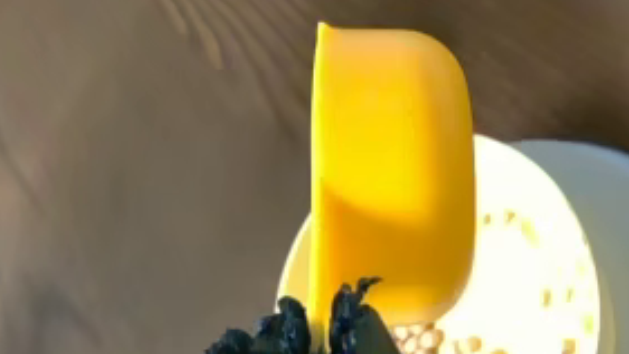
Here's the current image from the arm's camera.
[request] Depth to the spot at pixel 587,323, please.
[reply] around 202 millimeters
[request] depth of the spot at pixel 104,63
[reply] around 593 millimeters
[request] The spot at pixel 195,319 and the spot at pixel 211,63: distance?
[reply] around 175 millimeters
[request] If you measured from the camera, would the spot at pixel 86,265 or the spot at pixel 294,131 be closer?
[reply] the spot at pixel 294,131
[request] how far apart the spot at pixel 294,131 and the spot at pixel 433,32
[reply] around 99 millimeters
[request] Estimate the true distance between the spot at pixel 86,265 and the spot at pixel 104,63.
[reply] around 176 millimeters
[request] Is the camera closer to the spot at pixel 211,63 than to the spot at pixel 433,32?
[reply] no
